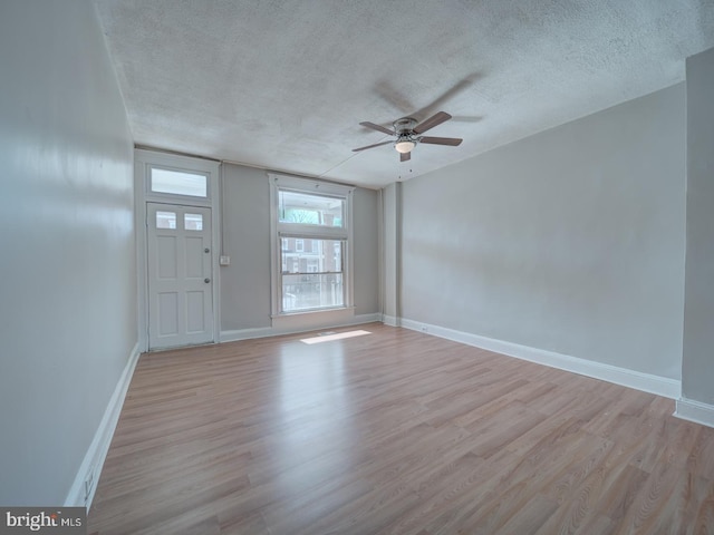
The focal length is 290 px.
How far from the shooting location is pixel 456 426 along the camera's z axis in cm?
215

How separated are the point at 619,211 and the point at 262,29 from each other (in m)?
3.56

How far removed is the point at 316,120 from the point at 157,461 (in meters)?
3.24

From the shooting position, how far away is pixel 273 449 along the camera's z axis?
188cm

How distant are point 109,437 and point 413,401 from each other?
2.23 m

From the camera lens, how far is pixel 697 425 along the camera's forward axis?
7.09 feet

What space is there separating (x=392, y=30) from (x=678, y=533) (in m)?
3.15

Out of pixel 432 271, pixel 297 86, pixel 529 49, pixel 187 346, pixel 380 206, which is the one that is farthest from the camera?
pixel 380 206

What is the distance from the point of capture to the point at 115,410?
85.8 inches

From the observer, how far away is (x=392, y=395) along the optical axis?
2.65 m

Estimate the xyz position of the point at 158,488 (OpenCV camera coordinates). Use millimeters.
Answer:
(-1065, 1191, 1555)

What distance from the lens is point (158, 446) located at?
1918 millimetres

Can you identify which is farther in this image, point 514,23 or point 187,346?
point 187,346

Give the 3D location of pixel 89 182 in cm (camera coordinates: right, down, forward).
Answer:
(-154, -49, 167)

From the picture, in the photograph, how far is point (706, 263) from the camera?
2.19 m

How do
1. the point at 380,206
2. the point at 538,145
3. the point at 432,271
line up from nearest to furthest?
the point at 538,145, the point at 432,271, the point at 380,206

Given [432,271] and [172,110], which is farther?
[432,271]

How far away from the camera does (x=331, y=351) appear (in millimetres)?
3955

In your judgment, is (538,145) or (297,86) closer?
(297,86)

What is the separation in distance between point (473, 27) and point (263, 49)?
1495 mm

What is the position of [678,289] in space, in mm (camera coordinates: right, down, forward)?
(2848, 193, 2559)

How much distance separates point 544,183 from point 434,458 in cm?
328

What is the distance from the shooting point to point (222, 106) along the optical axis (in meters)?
2.89
